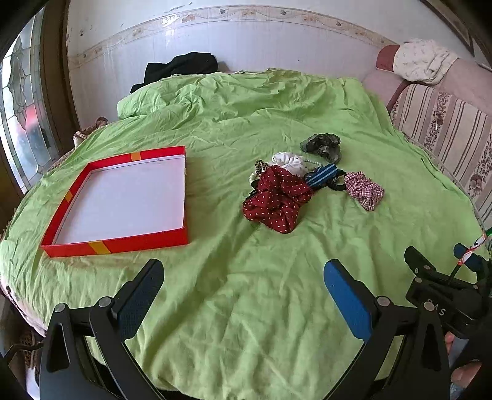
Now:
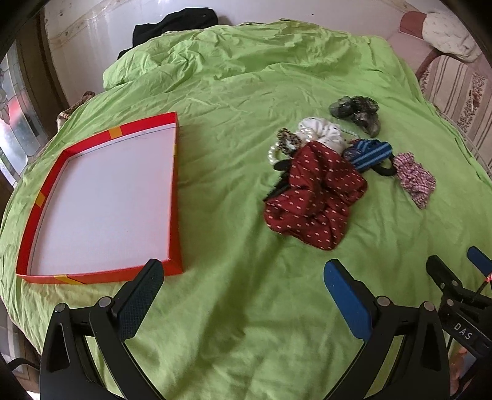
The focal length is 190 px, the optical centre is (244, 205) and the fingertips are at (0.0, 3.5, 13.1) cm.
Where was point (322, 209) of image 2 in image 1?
[279, 205]
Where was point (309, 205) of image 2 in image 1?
[269, 201]
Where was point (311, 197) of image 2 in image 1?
[269, 195]
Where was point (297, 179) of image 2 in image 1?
[261, 185]
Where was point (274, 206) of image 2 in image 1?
[249, 204]
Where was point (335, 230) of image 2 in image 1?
[289, 219]
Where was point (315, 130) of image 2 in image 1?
[283, 160]
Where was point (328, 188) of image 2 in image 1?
[283, 193]
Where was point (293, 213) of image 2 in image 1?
[259, 207]
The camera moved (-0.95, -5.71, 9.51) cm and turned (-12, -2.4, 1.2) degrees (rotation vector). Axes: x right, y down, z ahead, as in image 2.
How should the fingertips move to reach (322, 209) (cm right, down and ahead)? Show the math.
Same point in image 1: (279, 205)
Lens distortion: small
With the camera's turn undone = (279, 205) rotated by (12, 2.4, -1.2) degrees = (288, 164)
Disparity in y = 164 - 209 = -45 px
Pixels from centre = 164 - 205 = -41 px
Depth = (focal length × move down - pixels from centre × move ahead) / disparity = (190 × (-5.71) - (-41) × 9.51) / (-45) = (-1084.9 - (-389.91)) / (-45) = -694.99 / (-45) = 15.4 cm
Right of the camera ≈ 6.7 cm
Down from the camera ≈ 0.3 cm
Offset = (right, down, depth) - fingertips = (6.7, 0.3, 15.4) - (0.0, 3.5, 13.1) = (6.7, -3.2, 2.3) cm
Would the fingertips close on that exact spot? no
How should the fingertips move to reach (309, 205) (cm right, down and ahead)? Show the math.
Same point in image 1: (269, 201)
Lens distortion: small
With the camera's turn undone = (269, 201) rotated by (12, 2.4, -1.2) degrees = (277, 160)
Disparity in y = 160 - 205 = -45 px
Pixels from centre = 160 - 205 = -45 px
Depth = (focal length × move down - pixels from centre × move ahead) / disparity = (190 × (-5.71) - (-45) × 9.51) / (-45) = (-1084.9 - (-427.95)) / (-45) = -656.95 / (-45) = 14.6 cm
Right of the camera = (x - centre x) × depth / focal length = (309 - 244) × 14.6 / 190 = 5.0 cm
Down from the camera = (y - centre y) × depth / focal length = (205 - 205) × 14.6 / 190 = 0.0 cm
Offset = (right, down, depth) - fingertips = (5.0, 0.0, 14.6) - (0.0, 3.5, 13.1) = (5.0, -3.5, 1.5) cm
Would the fingertips close on that exact spot? no
